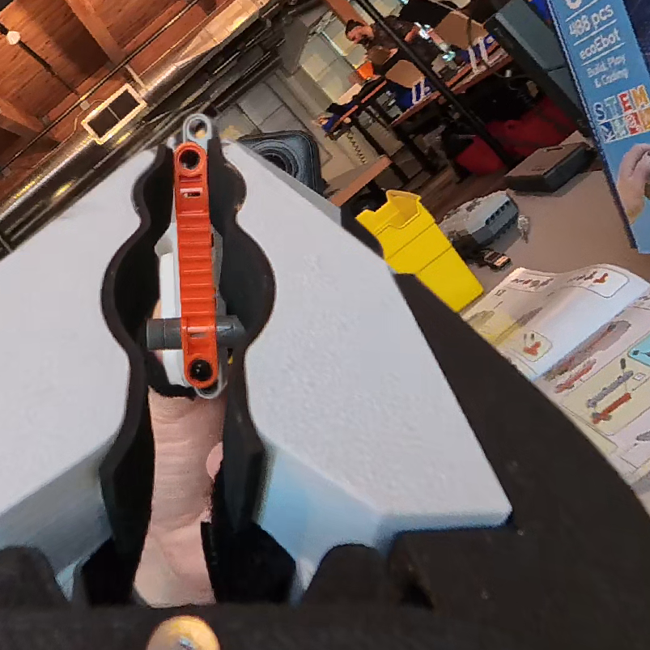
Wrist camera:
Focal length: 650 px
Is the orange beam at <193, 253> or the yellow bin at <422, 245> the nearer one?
the orange beam
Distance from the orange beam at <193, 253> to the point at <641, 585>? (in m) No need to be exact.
0.09 meters
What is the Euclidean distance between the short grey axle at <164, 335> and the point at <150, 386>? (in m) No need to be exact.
0.08 meters
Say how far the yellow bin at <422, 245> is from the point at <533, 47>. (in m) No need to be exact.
0.32 meters
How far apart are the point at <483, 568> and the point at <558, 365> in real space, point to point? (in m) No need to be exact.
0.36 meters
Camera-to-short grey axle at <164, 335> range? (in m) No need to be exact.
0.14 meters
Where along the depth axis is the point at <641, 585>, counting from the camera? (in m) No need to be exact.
0.07 meters
